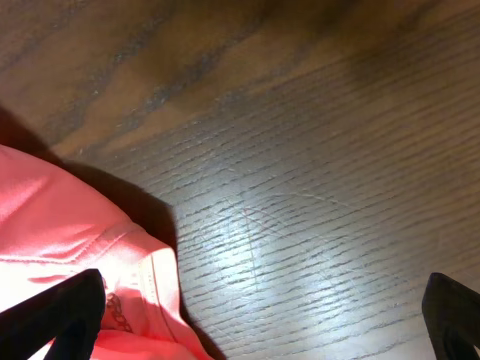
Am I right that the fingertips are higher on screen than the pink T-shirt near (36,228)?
No.
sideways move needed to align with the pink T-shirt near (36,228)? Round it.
Left 0.10 m.
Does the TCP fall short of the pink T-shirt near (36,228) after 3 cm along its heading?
Yes.
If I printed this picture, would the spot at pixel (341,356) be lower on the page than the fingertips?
Yes.
